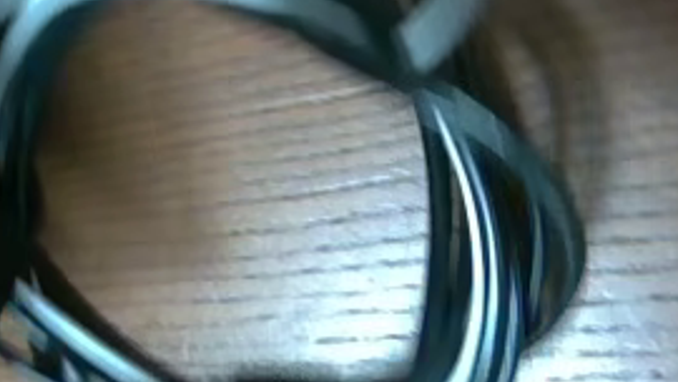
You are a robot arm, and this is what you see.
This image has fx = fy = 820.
Query: Check whether the distance from the camera to point [31, 119] is below 17 inches. Reply YES or NO.
Result: YES
Query: What's the depth of point [375, 131] in this frame? Tell me briefly.
Result: Around 6.5 inches.
Query: depth of point [470, 187]
Tell me briefly.
Result: About 6.2 inches.
Query: What's the distance between point [405, 297] and point [342, 18]? Tell me briefly.
Result: It comes to 2.3 inches.
Query: Please give distance of point [31, 119] from point [470, 187]. Tell me briefly.
Result: Roughly 4.0 inches in a straight line.
Query: How far away does point [616, 13] sit from the point where this was shot? Tell me briefly.
Result: 5.8 inches or so.
Query: Calculate the distance from point [375, 131] to point [475, 287]. Tell me briefly.
Result: Straight line: 1.4 inches.
